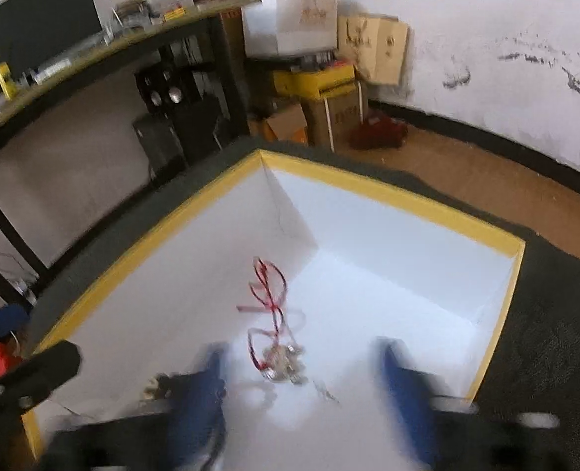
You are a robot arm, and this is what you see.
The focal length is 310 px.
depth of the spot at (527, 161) 108.5 cm.
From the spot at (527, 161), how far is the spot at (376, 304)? 139.3 cm.
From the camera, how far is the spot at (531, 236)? 28.6 cm.
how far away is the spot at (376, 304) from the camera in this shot 26.3 cm.
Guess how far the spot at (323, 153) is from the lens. 50.1 cm.
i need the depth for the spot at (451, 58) 109.0 cm.
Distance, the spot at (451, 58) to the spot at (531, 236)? 124.5 cm.
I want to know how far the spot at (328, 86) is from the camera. 113.7 cm.
